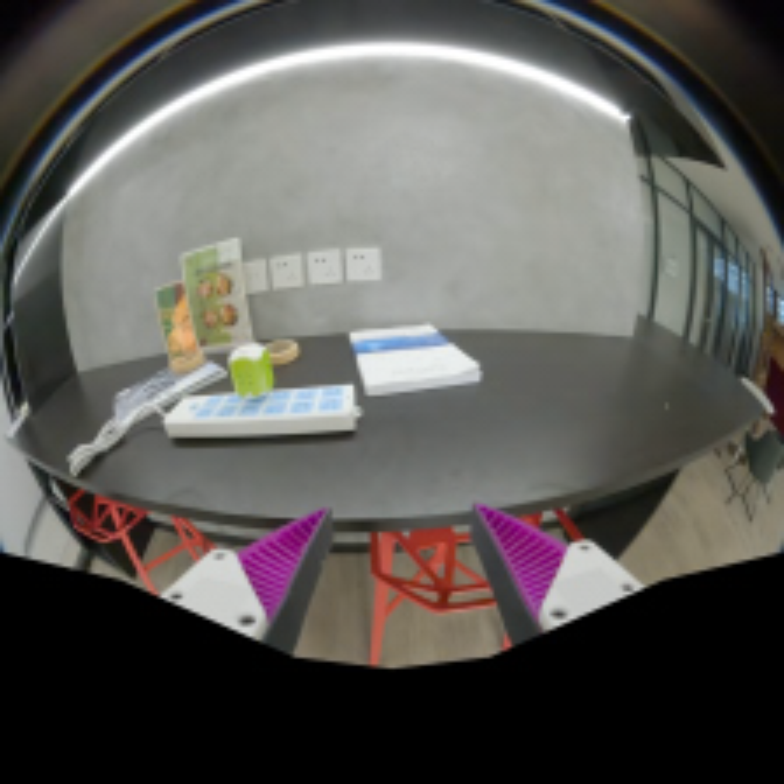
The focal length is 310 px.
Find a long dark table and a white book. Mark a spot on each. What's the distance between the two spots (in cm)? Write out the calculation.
Long dark table: at (526, 421), depth ≈ 43.8 cm
White book: at (418, 358), depth ≈ 60.8 cm
Gap across the image ≈ 19.1 cm
Depth gap = 60.8 − 43.8 = 17.0 cm
Straight-line distance = √(gap across the image² + depth gap²) = √(19.1² + 17.0²) = 25.6 cm
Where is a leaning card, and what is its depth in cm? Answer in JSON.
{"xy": [215, 288], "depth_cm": 69.0}
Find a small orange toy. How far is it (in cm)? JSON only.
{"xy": [183, 337], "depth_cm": 61.0}
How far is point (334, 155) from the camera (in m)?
0.598
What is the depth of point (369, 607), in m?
1.054
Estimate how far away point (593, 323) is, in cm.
83.9
